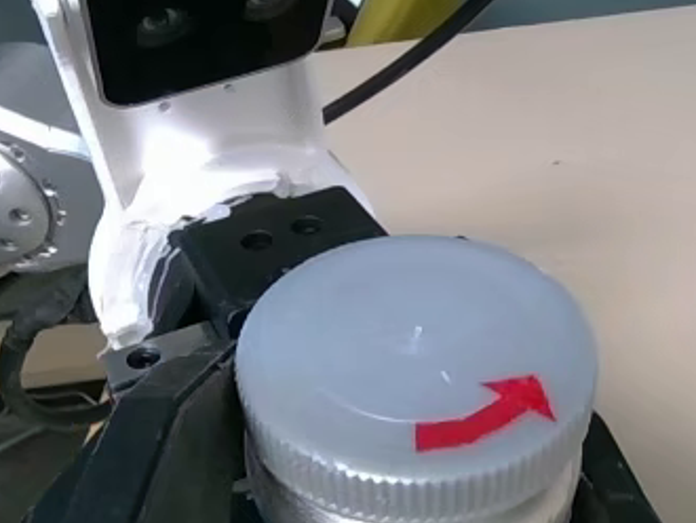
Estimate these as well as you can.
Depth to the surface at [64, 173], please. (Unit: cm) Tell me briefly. The surface at [64, 173] lies at roughly 22.4cm from the camera.
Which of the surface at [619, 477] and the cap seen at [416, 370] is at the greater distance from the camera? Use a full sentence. For the surface at [619, 477] versus the cap seen at [416, 370], the deeper object is the surface at [619, 477].
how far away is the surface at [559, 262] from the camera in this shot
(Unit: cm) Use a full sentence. Along the camera's viewing axis, the surface at [559, 262] is 41.9cm out.
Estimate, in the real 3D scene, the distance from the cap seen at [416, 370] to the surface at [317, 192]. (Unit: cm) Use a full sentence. The vector from the cap seen at [416, 370] to the surface at [317, 192] has a length of 8.1cm.
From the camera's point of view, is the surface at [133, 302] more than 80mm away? yes
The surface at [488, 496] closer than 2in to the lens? no
